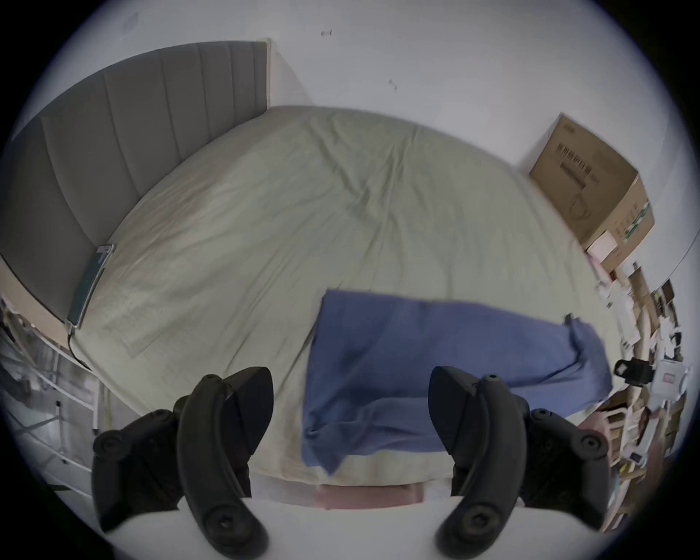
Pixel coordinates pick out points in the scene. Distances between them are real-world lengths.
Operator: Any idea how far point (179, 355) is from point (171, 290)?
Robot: 85 millimetres.
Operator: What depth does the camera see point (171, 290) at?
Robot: 192 millimetres.
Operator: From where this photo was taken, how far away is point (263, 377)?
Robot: 95 millimetres.
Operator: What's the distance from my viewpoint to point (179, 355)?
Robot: 157 millimetres.
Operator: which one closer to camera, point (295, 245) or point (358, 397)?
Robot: Point (358, 397).
